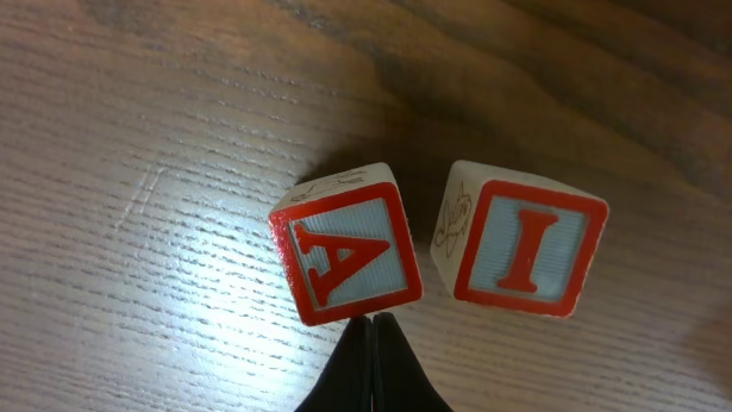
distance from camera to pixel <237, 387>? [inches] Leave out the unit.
5.1

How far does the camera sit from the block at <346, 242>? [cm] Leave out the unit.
8.6

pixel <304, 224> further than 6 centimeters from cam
yes

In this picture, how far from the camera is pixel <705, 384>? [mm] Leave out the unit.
131

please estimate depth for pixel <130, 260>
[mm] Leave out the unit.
118

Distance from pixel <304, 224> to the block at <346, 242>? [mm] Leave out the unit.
10

